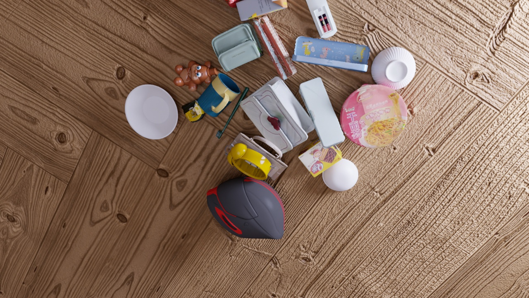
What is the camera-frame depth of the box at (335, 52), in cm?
104.2
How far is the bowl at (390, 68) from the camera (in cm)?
103.2
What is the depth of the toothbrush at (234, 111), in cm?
117.0
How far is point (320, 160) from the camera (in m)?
1.113
